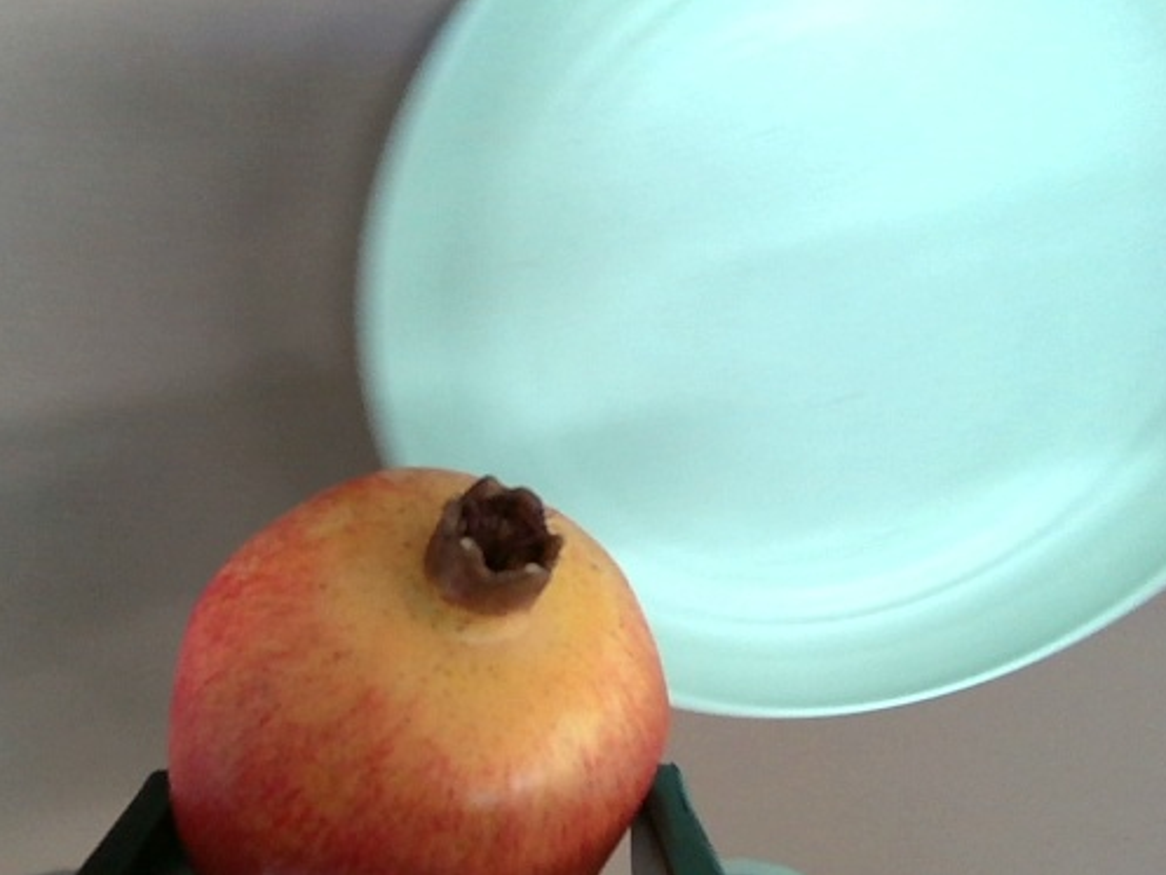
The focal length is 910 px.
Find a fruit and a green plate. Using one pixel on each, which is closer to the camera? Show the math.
Fruit: pixel (418, 728), depth: about 11.1 cm
Green plate: pixel (794, 224), depth: about 21.5 cm
Depths: 11.1 < 21.5
Closer to the camera: fruit
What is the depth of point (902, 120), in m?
0.204
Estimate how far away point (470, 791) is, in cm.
11.0
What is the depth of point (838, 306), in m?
0.224
